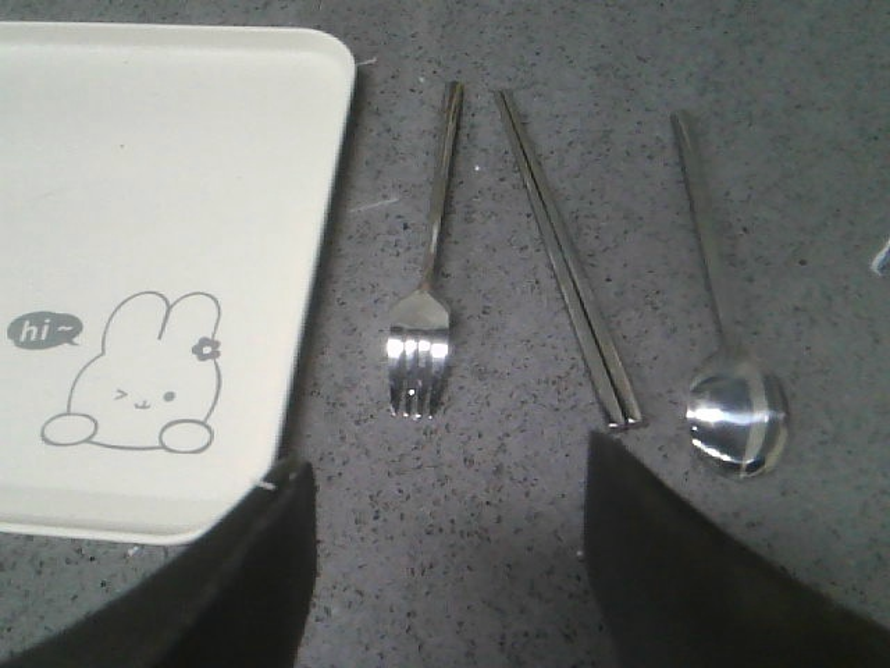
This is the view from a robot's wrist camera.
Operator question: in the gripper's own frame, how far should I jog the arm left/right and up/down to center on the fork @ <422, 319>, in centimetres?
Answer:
1.2 cm to the left, then 3.0 cm down
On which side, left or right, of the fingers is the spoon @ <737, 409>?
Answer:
Right
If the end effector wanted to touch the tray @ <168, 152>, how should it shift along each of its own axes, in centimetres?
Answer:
13.9 cm to the left, then 2.8 cm up, then 24.8 cm forward
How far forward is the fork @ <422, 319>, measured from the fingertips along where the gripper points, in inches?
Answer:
6.7 in
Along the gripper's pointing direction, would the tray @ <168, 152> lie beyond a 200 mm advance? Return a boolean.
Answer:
True
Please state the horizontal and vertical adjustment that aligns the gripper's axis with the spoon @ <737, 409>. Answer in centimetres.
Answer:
10.8 cm to the right, then 5.2 cm down
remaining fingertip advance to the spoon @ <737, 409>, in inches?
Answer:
5.2 in
